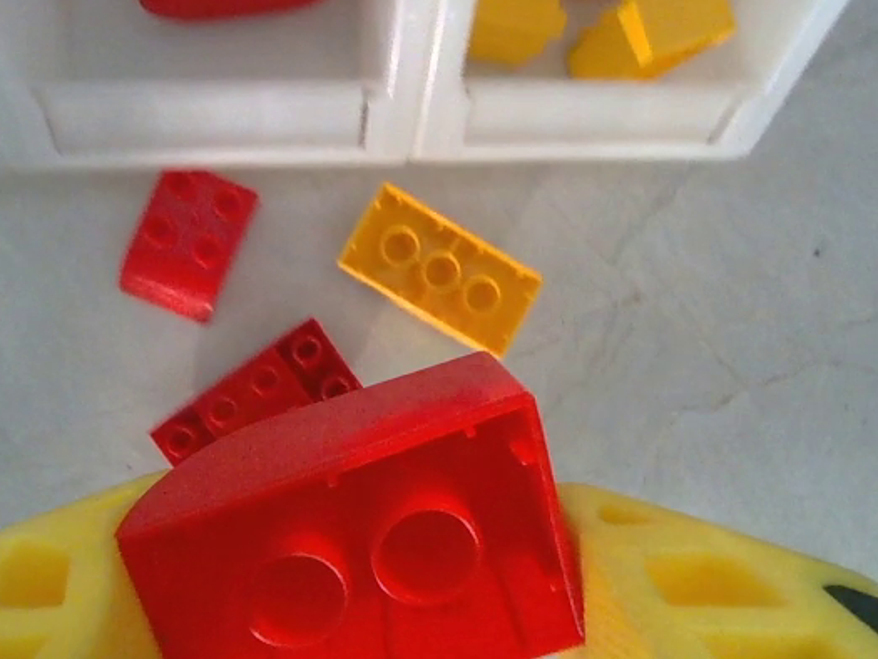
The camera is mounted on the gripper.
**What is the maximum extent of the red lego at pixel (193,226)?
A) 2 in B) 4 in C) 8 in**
A

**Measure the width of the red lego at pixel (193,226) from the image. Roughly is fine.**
1 in

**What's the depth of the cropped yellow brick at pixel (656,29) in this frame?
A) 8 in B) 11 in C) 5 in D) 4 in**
A

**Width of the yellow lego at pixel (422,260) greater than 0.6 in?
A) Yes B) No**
A

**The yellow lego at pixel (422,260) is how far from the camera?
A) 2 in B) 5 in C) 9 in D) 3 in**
C

